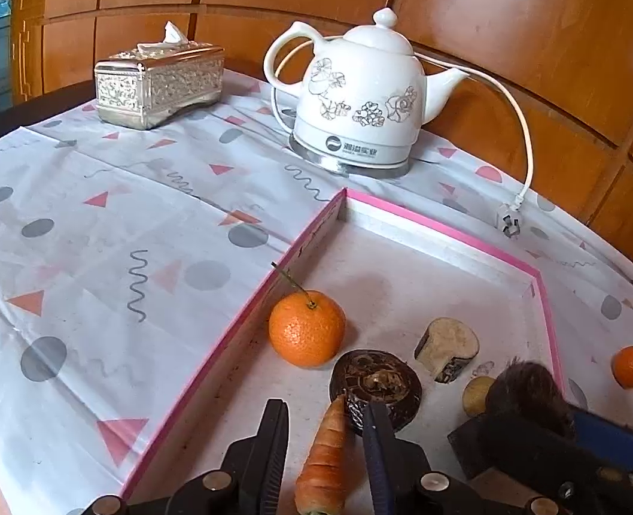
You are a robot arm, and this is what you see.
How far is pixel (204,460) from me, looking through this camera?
5.4 inches
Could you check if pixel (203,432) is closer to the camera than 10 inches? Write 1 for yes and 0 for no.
1
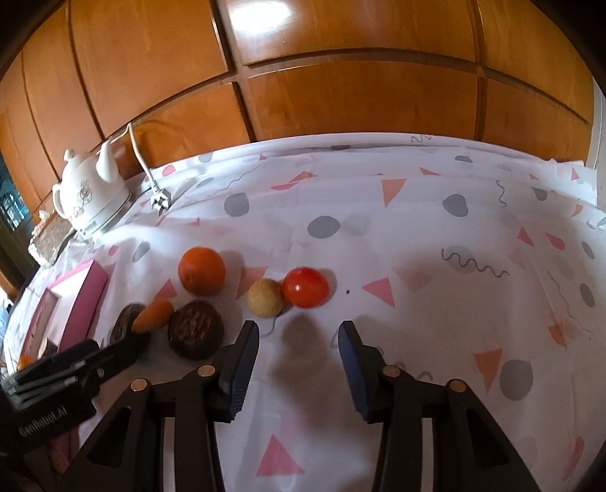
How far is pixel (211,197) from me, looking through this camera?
11.1 inches
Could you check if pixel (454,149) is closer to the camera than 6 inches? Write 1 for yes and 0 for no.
0
